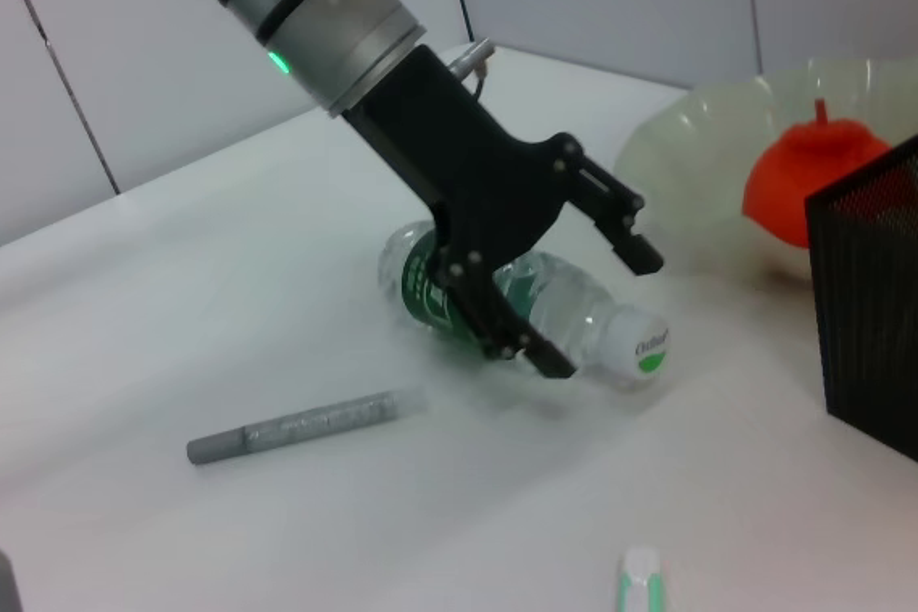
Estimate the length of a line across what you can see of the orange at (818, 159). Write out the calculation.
Real size ≈ 7.3 cm
Endpoints: (763, 226), (852, 119)
Apparent size = √((852 − 763)² + (226 − 119)²) = 139 px
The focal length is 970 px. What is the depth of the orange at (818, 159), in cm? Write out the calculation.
Distance from the camera = focal length × real size / apparent size = 970 × 7.3 / 139 = 50.9 cm
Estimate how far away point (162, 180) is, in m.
0.923
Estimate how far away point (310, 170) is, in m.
0.848
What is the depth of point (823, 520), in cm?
38.5
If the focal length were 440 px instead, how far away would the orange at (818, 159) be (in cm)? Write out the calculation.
Distance from the camera = focal length × real size / apparent size = 440 × 7.3 / 139 = 23.1 cm
